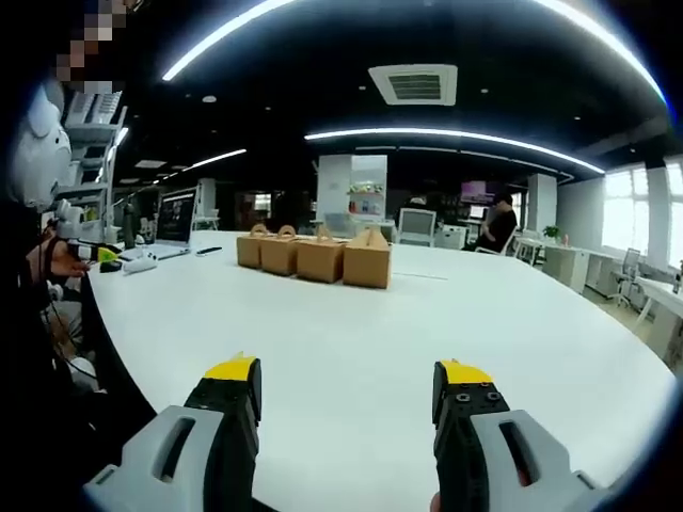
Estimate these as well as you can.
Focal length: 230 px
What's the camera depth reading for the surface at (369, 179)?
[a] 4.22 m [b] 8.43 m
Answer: a
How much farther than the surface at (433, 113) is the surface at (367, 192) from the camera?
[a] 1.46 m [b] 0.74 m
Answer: a
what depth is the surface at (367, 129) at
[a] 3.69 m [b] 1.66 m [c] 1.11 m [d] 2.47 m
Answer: a
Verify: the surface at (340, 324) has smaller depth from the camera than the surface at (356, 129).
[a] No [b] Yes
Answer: b
